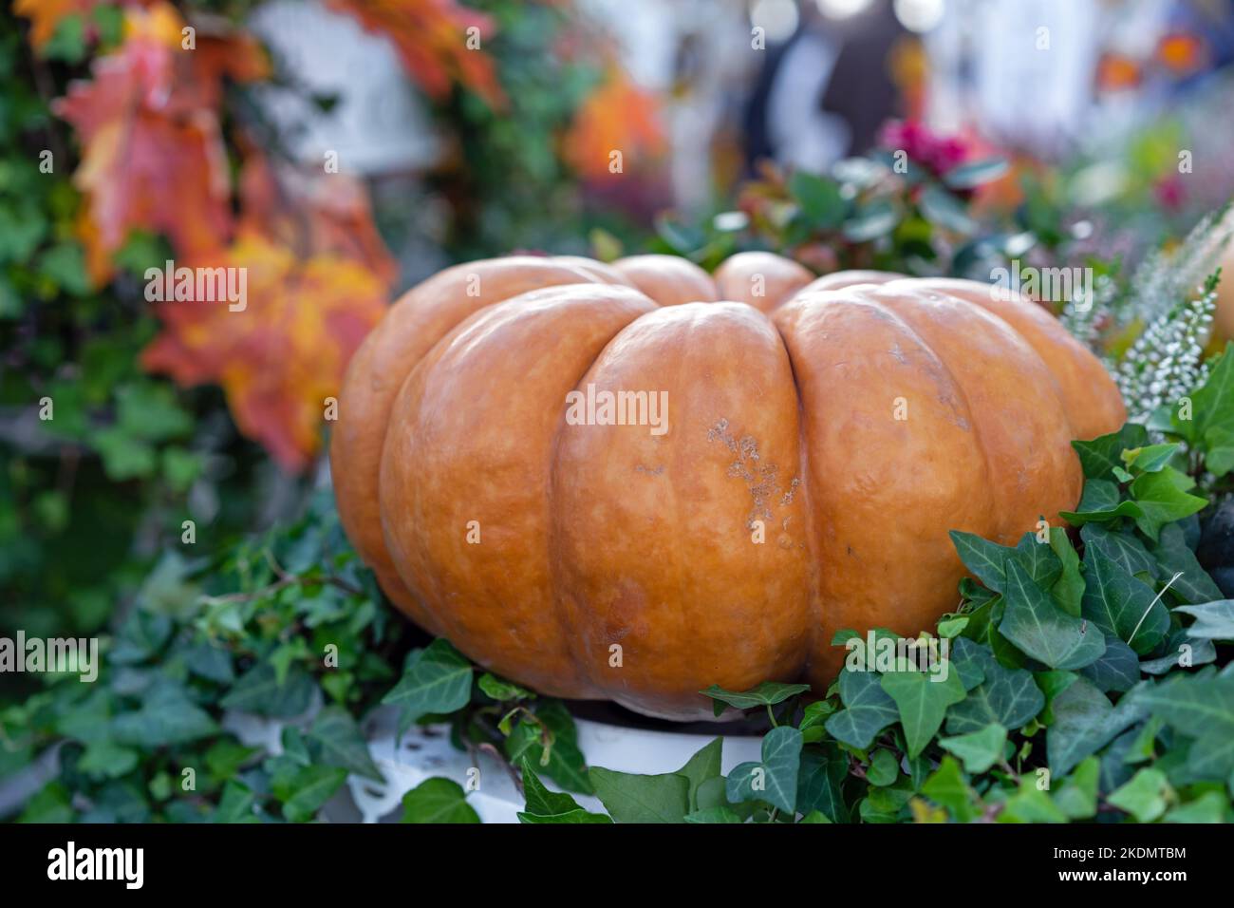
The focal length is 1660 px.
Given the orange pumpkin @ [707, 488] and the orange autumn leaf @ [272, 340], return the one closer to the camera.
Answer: orange pumpkin
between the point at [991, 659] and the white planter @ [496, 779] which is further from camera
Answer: white planter @ [496, 779]
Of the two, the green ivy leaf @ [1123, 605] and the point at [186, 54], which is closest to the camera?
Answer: green ivy leaf @ [1123, 605]
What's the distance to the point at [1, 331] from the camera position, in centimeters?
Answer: 112.9
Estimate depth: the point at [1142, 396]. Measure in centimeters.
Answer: 78.4
